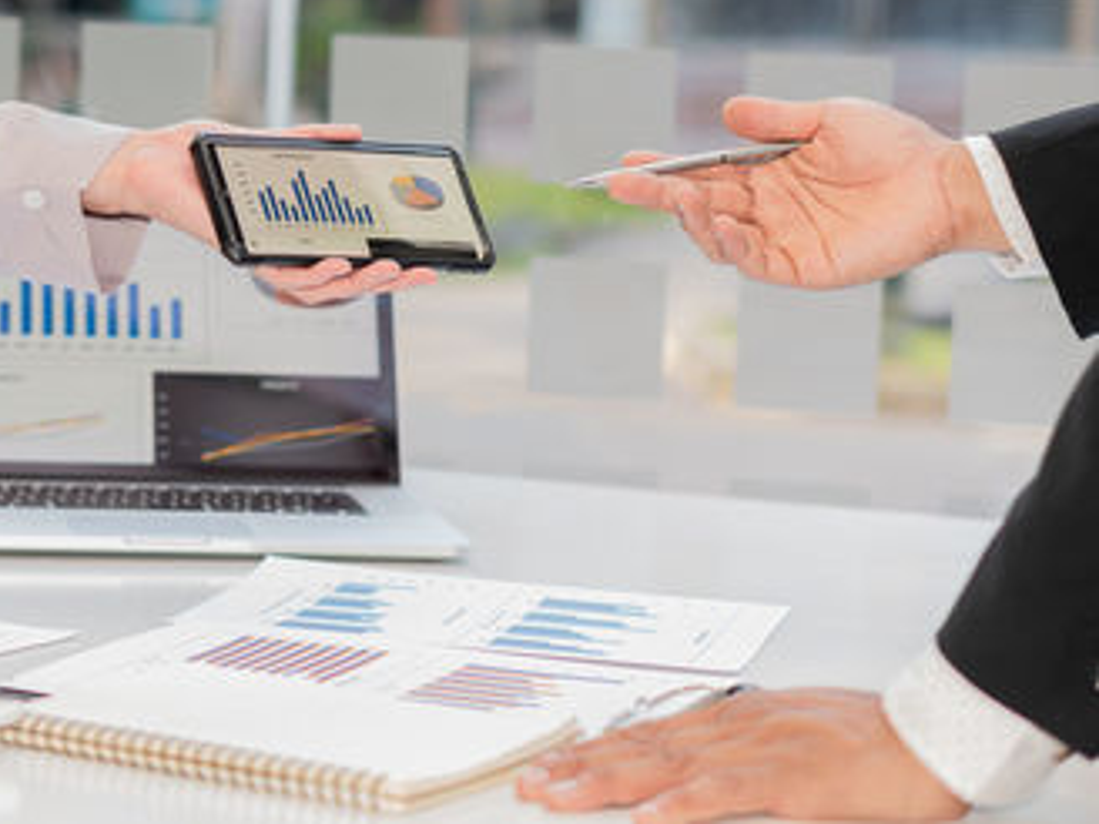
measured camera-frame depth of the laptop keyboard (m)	1.89
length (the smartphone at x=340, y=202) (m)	0.14
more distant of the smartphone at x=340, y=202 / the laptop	laptop
